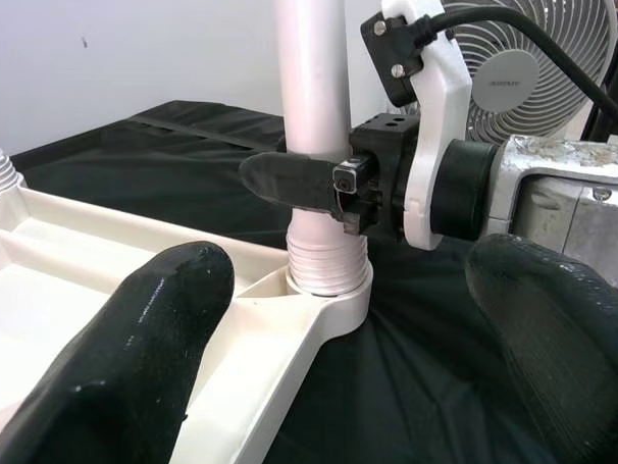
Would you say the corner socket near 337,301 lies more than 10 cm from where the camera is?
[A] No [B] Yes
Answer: B
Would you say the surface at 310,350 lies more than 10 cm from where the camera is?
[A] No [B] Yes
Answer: B
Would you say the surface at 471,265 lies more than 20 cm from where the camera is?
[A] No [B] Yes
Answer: A
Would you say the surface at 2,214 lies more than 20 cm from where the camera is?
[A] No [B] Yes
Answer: B
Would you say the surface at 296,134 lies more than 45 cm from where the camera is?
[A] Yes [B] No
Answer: B
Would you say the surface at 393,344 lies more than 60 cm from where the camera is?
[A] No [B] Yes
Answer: A
